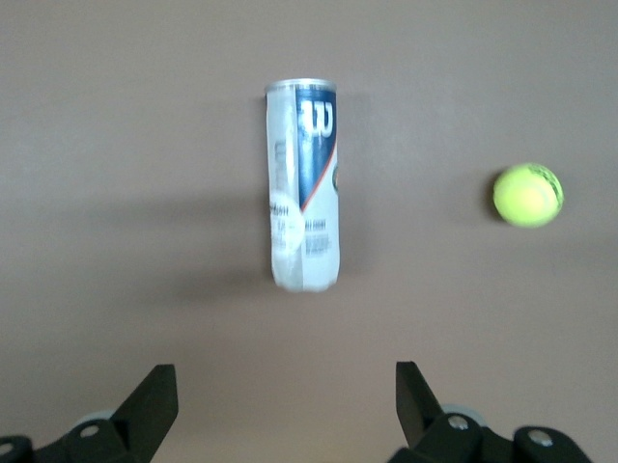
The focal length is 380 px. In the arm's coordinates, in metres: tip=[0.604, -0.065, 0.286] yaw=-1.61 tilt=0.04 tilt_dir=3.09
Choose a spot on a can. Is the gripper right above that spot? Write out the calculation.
Can: pixel (301, 105)
Going straight down, the gripper lands at: (298, 258)
Gap right in the picture ~ 0.006 m
Gap up in the picture ~ 0.147 m
Picture right, in the arm's axes = (cos(yaw), sin(yaw)) = (cos(-1.61), sin(-1.61)) = (-0.039, -0.999)
Picture up, in the arm's axes = (-sin(yaw), cos(yaw)) = (0.999, -0.039)
Move = gap right * picture right + gap up * picture up = 0.006 * (-0.039, -0.999) + 0.147 * (0.999, -0.039) = (0.147, -0.012) m
New position = tip + move = (0.604, -0.065) + (0.147, -0.012) = (0.751, -0.077) m
Length of the move = sqrt(0.147**2 + (-0.012)**2) = 0.147 m
Lined up (within 0.02 m)? 0.147 >= 0.02, so no
